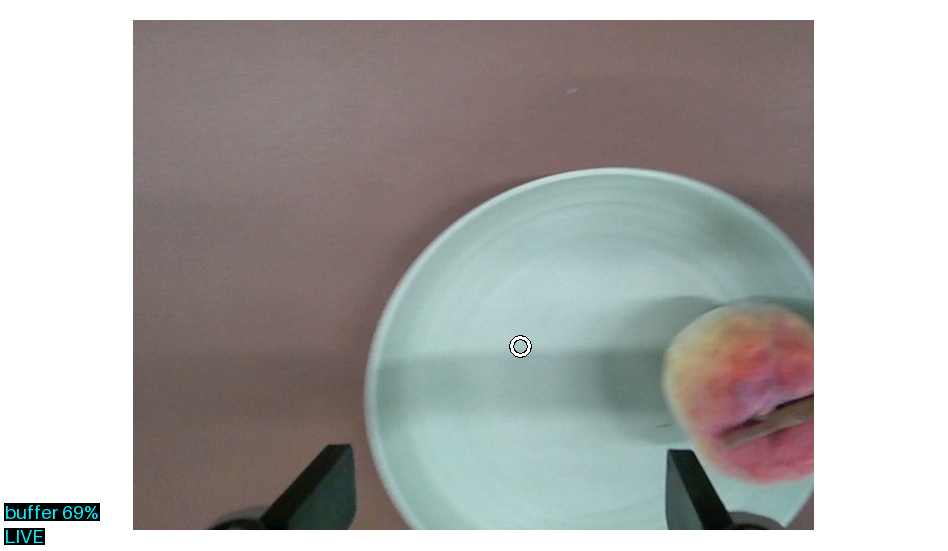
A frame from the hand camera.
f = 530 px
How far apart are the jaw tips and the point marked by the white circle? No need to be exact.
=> From the end effector fingertips to the point marked by the white circle it is 106 millimeters.
